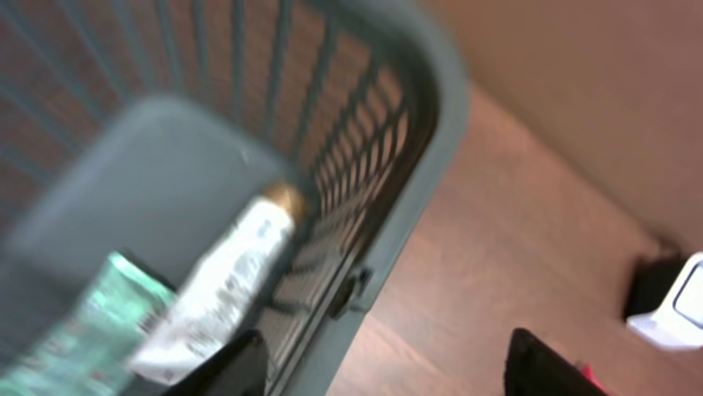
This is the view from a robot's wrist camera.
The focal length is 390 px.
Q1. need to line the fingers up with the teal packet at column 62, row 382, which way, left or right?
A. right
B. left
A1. B

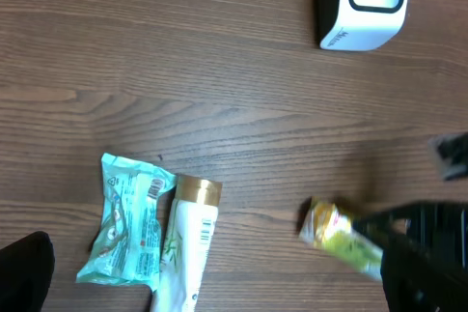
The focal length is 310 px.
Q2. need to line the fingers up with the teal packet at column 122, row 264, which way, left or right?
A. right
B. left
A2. B

